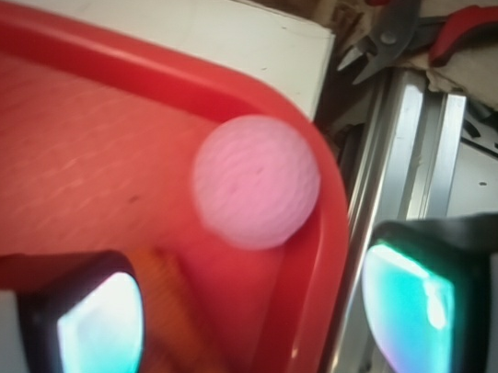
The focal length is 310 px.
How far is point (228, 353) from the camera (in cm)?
10.5
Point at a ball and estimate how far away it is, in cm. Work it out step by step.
Location: (257, 182)
Endpoints: (216, 233), (294, 128)
Size in pixels = √((294 - 216)² + (233 - 128)²) = 131 px
Real size ≈ 4.0 cm
Depth = focal length × real size / size in pixels = 310 × 4.0 / 131 = 9.5 cm
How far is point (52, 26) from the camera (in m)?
0.102
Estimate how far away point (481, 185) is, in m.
0.133
